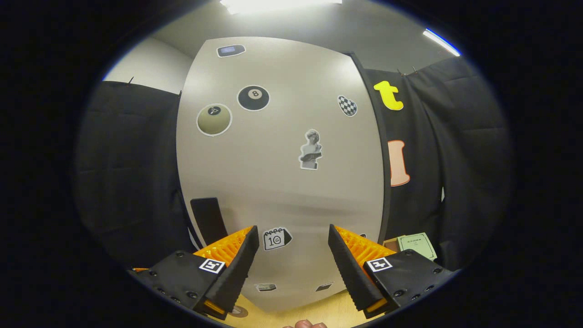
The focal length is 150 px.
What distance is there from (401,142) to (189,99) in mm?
930

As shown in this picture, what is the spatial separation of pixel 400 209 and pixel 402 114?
661 mm

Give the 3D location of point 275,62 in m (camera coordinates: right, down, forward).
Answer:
(-0.029, -0.208, 0.188)

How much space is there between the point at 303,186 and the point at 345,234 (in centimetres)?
10.1

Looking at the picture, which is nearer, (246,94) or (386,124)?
(246,94)

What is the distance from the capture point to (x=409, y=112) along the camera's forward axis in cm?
64.3

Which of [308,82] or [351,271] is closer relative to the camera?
[351,271]

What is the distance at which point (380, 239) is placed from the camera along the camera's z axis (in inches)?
10.25

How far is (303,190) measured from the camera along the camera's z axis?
0.202m

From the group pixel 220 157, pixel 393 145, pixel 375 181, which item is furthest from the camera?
pixel 393 145

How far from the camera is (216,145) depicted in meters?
0.158

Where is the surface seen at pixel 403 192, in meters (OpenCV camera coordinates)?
(0.639, 0.161, 0.646)

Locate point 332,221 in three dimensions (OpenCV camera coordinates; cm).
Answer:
(6.7, 10.2, 21.8)

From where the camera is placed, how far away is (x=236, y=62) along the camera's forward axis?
0.525 feet

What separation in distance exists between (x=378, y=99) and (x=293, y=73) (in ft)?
2.555

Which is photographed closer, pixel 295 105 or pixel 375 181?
pixel 295 105

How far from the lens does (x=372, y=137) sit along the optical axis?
0.250m

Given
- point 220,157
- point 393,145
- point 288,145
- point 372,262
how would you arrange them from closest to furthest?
point 372,262
point 220,157
point 288,145
point 393,145

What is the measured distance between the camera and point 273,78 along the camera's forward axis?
18.9 cm

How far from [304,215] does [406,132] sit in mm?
868

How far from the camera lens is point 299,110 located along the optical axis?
0.202 meters

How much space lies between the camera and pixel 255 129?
0.179 m

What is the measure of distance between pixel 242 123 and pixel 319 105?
0.129 m
